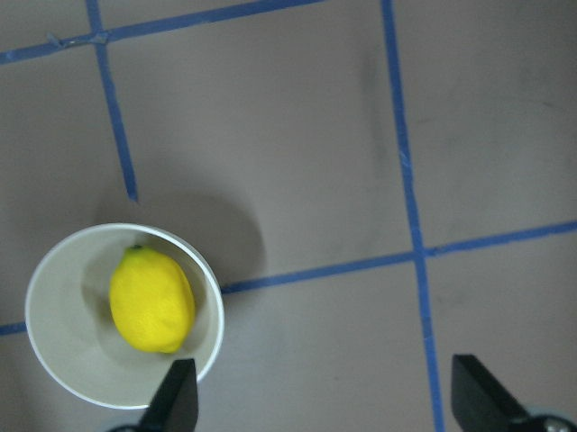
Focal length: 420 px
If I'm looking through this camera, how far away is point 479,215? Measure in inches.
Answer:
approximately 15.1 inches
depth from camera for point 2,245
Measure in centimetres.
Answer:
approximately 38.2 centimetres
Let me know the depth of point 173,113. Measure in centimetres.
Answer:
approximately 36.2 centimetres
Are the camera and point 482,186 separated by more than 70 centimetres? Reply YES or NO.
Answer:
NO
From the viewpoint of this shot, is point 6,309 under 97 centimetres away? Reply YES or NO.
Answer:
YES
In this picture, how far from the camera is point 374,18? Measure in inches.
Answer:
approximately 13.8 inches
